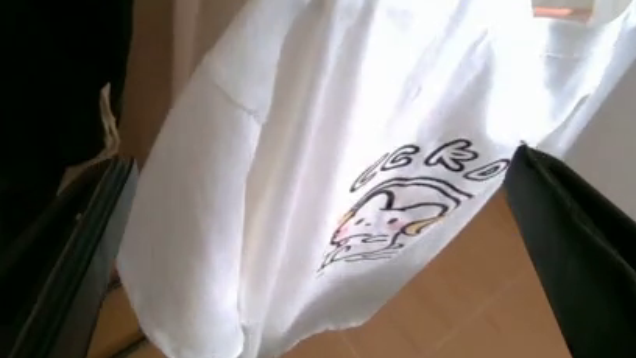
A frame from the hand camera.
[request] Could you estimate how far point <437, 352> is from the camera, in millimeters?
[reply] I'd estimate 1397 mm.
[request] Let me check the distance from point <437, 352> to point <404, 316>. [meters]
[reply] Around 0.127 m, point to point.
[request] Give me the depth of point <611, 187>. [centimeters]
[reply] Maybe 147.2 cm.
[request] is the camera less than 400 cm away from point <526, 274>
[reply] Yes.
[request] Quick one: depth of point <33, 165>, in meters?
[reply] Looks like 0.404 m.
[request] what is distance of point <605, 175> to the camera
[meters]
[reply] It's about 1.483 m away.
